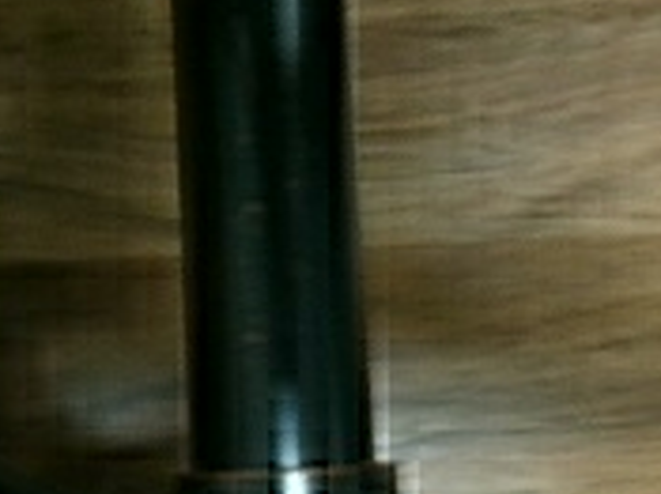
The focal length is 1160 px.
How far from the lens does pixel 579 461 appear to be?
20.4cm

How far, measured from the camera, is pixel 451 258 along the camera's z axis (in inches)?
8.14

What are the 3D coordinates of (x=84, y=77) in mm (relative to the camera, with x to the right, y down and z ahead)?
(-44, -30, 206)

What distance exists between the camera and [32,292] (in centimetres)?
20.0

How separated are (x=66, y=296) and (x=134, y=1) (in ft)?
0.179

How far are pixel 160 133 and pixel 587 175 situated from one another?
76 mm

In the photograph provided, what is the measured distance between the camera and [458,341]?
20.5 cm

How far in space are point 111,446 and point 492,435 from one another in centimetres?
6.6

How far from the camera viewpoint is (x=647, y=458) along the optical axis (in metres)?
0.205

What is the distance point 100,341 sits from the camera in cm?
19.9

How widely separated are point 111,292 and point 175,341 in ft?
0.047

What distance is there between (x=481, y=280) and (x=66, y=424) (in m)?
0.076

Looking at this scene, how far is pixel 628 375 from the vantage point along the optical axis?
206mm

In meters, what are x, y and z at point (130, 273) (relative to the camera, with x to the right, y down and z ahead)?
(-0.035, 0.005, 0.201)

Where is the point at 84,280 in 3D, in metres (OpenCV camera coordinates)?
(-0.043, 0.006, 0.201)

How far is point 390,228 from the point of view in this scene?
0.678 ft

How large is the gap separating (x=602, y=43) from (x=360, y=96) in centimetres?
4.4

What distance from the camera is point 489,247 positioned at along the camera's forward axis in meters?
0.208
